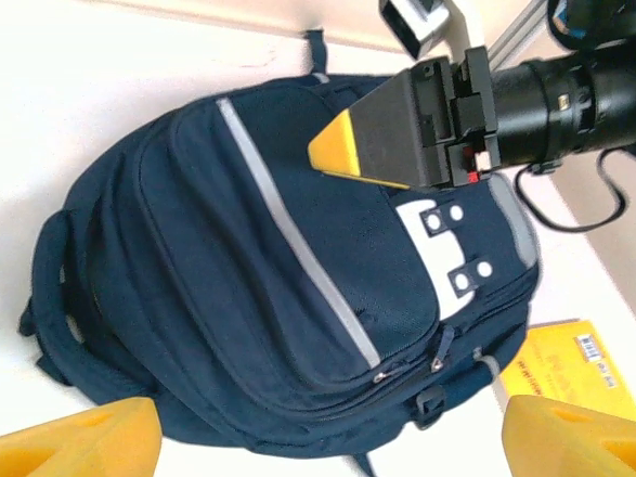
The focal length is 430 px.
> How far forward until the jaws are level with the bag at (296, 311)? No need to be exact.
18 cm
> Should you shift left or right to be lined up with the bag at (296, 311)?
Left
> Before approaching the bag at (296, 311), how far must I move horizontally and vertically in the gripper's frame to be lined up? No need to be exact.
Left by 2 cm and down by 9 cm
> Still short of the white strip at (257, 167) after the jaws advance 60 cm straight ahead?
No
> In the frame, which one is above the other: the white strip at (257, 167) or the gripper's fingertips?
The white strip at (257, 167)
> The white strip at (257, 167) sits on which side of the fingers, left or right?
Left
